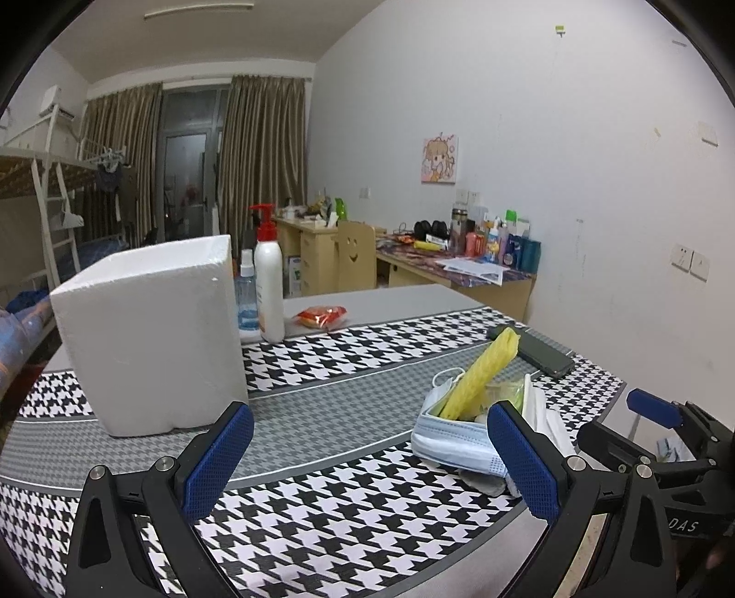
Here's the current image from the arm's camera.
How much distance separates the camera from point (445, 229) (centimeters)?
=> around 139 centimeters
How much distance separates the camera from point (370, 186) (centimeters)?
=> around 216 centimeters
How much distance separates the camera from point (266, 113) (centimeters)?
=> around 281 centimeters
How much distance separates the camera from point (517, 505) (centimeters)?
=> around 18 centimeters
